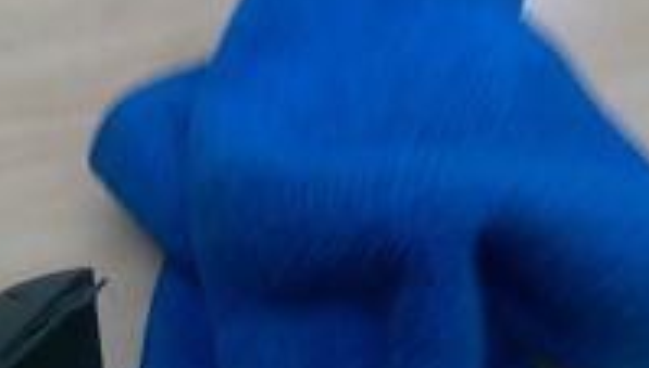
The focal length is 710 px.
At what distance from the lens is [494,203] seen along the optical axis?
0.11 m

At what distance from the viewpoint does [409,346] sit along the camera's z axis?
0.329 feet

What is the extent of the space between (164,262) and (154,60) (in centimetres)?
7.0

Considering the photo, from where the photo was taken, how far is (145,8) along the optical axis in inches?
8.79

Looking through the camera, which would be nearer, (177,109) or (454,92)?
(454,92)

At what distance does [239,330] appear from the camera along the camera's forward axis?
111 millimetres

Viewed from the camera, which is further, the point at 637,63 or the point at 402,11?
the point at 637,63

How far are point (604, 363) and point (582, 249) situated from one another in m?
0.03

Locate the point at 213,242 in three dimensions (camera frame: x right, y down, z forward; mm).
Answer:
(-18, 10, 114)

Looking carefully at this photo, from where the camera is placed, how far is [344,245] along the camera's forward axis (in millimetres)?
103

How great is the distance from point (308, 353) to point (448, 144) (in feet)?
0.14

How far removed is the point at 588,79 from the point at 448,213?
121 mm

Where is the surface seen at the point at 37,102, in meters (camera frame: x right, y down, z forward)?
(-0.079, -0.022, 0.198)

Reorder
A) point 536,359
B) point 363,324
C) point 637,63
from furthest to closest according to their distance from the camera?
point 637,63 → point 536,359 → point 363,324

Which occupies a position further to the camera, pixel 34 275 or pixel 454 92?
pixel 34 275

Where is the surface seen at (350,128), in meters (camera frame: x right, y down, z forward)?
(0.004, -0.009, 0.122)

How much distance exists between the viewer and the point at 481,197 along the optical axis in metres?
0.11

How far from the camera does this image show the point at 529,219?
0.11m

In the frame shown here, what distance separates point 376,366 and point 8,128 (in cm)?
13.5

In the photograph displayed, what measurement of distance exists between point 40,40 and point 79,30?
12 millimetres

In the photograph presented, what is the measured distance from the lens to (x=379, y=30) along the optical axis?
0.459 feet

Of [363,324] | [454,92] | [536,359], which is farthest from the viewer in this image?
[536,359]

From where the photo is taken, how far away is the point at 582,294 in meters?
0.12
